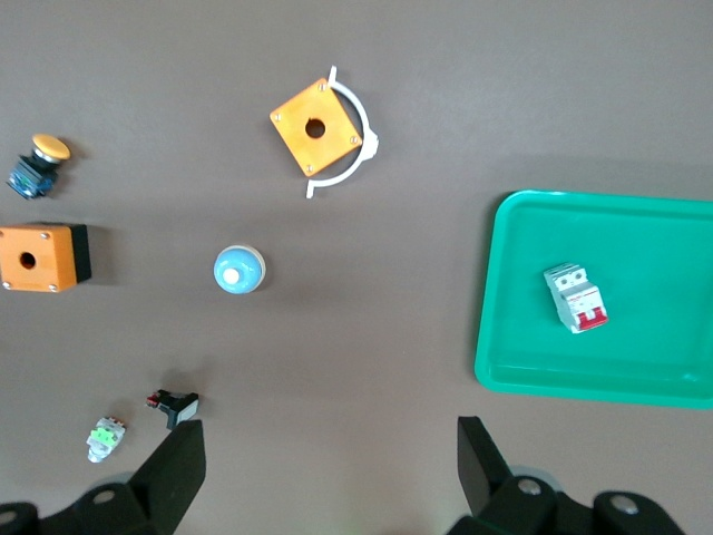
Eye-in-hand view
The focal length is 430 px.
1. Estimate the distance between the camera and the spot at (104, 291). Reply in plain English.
Along the camera's viewing axis, the spot at (104, 291) is 591 millimetres out.
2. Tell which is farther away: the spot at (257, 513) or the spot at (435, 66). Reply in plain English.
Between the spot at (257, 513) and the spot at (435, 66), the more distant from the lens is the spot at (257, 513).
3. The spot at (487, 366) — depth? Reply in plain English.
The scene depth at the spot at (487, 366) is 560 millimetres.
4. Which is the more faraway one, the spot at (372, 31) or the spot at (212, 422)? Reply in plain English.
Comparing the spot at (212, 422) and the spot at (372, 31), the more distant object is the spot at (212, 422).
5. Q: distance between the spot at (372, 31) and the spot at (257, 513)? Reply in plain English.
The spot at (372, 31) and the spot at (257, 513) are 698 millimetres apart.
